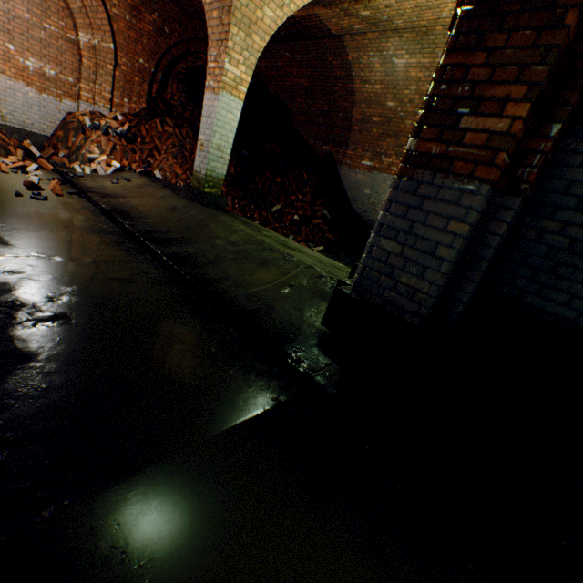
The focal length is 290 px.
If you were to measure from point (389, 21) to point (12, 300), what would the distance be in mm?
7557

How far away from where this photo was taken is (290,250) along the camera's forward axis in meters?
3.96

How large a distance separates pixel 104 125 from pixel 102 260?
625 cm

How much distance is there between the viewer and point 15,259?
2.54m

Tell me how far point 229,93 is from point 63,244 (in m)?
3.61

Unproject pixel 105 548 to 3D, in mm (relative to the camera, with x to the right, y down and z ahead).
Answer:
(-626, 865, 979)

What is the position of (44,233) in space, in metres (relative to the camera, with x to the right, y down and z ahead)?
(-2.74, -0.64, 3.23)

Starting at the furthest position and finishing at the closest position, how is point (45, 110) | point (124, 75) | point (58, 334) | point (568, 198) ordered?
point (124, 75)
point (45, 110)
point (568, 198)
point (58, 334)

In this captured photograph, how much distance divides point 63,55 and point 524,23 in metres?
9.85

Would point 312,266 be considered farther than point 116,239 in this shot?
No

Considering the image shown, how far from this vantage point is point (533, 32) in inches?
67.7

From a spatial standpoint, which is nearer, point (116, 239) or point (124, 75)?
point (116, 239)

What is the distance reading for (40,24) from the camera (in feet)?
22.1

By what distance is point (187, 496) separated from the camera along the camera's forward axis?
47.3 inches

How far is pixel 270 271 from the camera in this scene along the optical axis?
350 centimetres

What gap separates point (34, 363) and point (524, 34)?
3.41 metres

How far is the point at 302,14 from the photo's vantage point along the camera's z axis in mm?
6434

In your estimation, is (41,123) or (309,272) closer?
(309,272)

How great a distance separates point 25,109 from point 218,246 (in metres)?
7.44

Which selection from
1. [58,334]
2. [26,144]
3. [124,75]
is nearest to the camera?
[58,334]

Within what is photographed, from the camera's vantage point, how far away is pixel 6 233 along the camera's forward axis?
295cm

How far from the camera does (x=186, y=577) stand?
3.20ft

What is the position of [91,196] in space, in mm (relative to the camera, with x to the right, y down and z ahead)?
(-3408, -1623, 4969)
